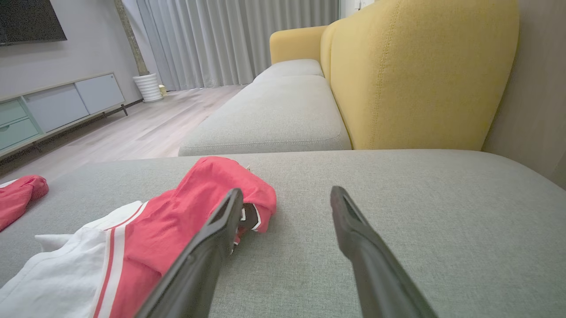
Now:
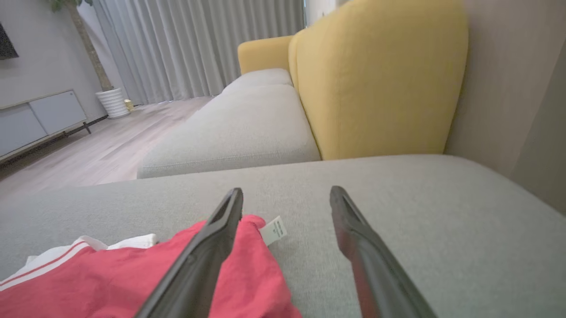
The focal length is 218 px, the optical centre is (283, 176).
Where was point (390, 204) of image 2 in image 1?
[427, 192]
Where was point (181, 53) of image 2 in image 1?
[213, 41]
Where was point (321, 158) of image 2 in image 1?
[352, 147]
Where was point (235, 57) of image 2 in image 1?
[266, 47]
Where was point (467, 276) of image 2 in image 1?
[501, 259]
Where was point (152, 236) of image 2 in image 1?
hidden
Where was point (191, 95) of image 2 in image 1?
[220, 83]
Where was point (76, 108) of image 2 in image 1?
[115, 90]
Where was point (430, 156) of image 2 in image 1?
[468, 152]
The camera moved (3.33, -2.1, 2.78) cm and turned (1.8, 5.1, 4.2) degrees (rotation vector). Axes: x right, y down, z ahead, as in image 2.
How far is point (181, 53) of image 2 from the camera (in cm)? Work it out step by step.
In image 1: (213, 41)
Lens distortion: small
Without the rotation = (213, 41) rotated by (-1.8, -5.1, -4.2) degrees = (183, 52)
Shift in x = 183 - 181 = 2 px, too small to triangulate
Depth by eye ≈ 334.3 cm
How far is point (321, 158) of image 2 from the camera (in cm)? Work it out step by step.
In image 1: (352, 147)
Lens distortion: small
Without the rotation = (352, 147) rotated by (-1.8, -5.1, -4.2) degrees = (329, 150)
Shift in x = 329 - 321 = 8 px, too small to triangulate
Depth by eye ≈ 69.0 cm
